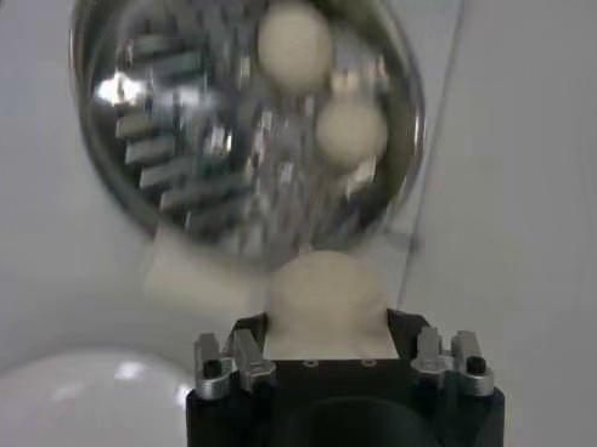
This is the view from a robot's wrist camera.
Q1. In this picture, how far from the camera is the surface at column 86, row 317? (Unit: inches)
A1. 17.3 inches

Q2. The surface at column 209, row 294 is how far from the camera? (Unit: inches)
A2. 19.3 inches

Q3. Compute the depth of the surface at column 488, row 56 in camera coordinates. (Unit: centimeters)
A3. 62.4 centimeters

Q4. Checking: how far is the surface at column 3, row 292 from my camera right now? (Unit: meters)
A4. 0.414 meters

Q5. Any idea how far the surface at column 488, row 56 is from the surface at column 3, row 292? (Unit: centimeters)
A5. 72.0 centimeters

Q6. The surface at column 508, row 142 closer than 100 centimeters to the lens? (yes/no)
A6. yes

